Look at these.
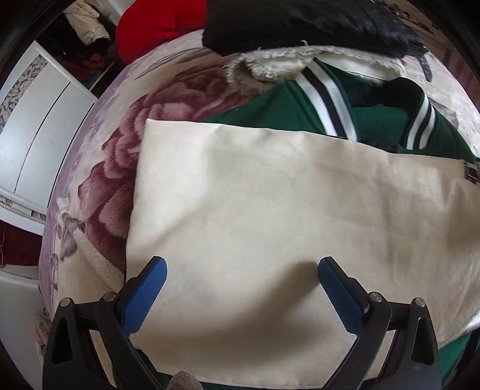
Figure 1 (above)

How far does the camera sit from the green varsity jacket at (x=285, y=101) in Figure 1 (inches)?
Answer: 6.1
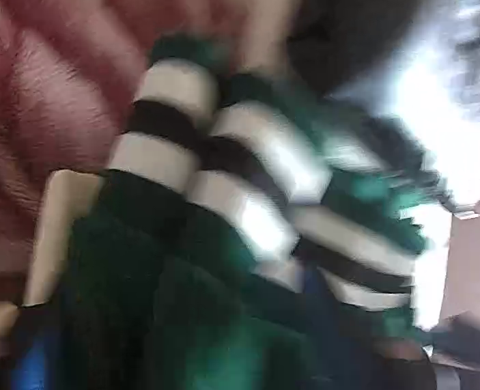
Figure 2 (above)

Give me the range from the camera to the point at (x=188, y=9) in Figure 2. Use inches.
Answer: 9.7
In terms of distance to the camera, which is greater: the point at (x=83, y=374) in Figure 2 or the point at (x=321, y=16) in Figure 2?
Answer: point at (x=321, y=16) in Figure 2
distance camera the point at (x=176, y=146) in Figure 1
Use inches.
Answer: 6.4
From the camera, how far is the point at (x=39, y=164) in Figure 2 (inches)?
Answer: 6.8
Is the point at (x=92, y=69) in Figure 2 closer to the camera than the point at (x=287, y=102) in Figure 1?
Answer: No
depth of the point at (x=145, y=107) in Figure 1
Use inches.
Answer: 11.0
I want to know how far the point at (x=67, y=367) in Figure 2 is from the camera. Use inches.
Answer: 2.9
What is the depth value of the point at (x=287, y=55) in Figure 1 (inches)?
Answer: 6.3
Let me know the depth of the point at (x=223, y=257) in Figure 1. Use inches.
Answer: 5.4
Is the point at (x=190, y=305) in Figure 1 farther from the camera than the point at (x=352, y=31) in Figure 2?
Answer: No
